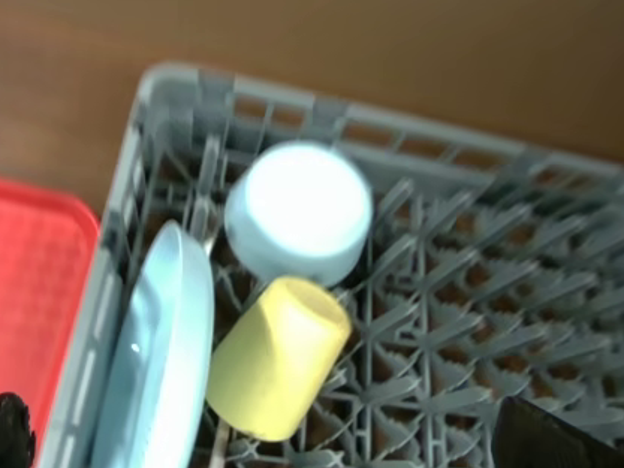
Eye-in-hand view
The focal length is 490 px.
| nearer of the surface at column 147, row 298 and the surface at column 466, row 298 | the surface at column 147, row 298 |
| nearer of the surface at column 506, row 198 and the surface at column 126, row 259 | the surface at column 126, row 259 |
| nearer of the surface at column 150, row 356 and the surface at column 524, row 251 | the surface at column 150, row 356 |
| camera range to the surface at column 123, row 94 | 46.8 centimeters |
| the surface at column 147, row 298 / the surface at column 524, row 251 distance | 35.8 centimeters |
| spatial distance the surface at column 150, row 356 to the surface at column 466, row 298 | 29.1 centimeters |
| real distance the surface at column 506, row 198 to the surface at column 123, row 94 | 39.2 centimeters |
